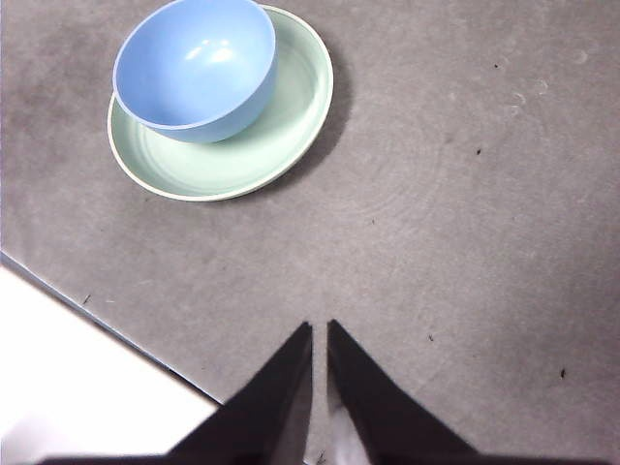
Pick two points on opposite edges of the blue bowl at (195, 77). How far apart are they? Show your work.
True size ~ 13.7 cm
Edge pixels: (113, 71), (275, 71)
Size in the image = 275 - 113 = 162 px
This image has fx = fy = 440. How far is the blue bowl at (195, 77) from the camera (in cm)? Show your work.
Depth = focal length * true size / size in the image = 440 * 13.7 / 162 = 37.2 cm
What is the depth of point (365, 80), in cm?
38.1
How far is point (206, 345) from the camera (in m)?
0.32
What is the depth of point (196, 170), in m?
0.37
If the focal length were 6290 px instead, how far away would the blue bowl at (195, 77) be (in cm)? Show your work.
Depth = focal length * true size / size in the image = 6290 * 13.7 / 162 = 531.9 cm
